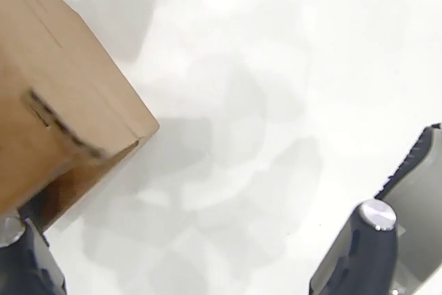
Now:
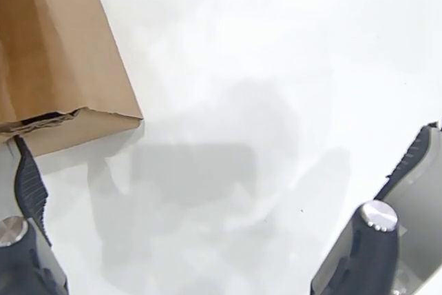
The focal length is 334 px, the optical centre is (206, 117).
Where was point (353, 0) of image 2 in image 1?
[379, 30]
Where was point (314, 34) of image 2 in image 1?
[342, 61]
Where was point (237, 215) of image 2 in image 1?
[263, 224]
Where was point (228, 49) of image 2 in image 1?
[263, 70]
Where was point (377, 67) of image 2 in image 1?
[394, 94]
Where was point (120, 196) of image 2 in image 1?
[155, 207]
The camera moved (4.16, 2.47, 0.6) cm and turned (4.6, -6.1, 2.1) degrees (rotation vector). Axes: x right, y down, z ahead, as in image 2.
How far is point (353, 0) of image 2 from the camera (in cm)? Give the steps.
Same point in image 1: (379, 30)
Lens distortion: too large to triangulate
Estimated depth: about 18.5 cm
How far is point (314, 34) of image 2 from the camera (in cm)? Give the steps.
Same point in image 1: (342, 61)
Lens distortion: small
With the camera's turn undone = (342, 61) rotated by (-4.6, 6.1, -2.1) degrees = (382, 80)
Parallax in x = 382 - 314 = 68 px
Pixels from centre = 382 - 206 = 176 px
Depth = (focal length * move right - pixels from centre * move ahead) / parallax = (334 * 4.16 - 176 * 0.6) / 68 = (1389.44 - 105.6) / 68 = 1283.84 / 68 = 18.9 cm
